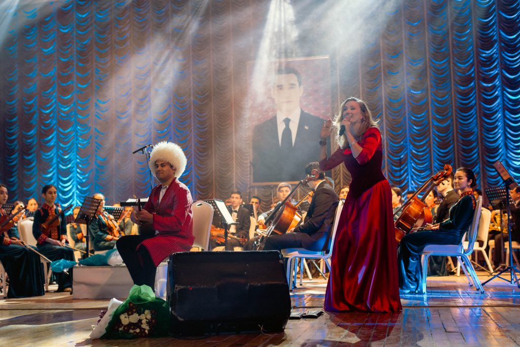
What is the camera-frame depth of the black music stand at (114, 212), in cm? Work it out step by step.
Edge pixels: (103, 210), (123, 210)
Actual span across the line of sight ≈ 28.3 cm
Span in the image = 123 − 103 = 20 px
Focal length ≈ 540 px
Depth = focal length × actual span ÷ span in the image = 540 × 28.3 ÷ 20 = 764.1 cm
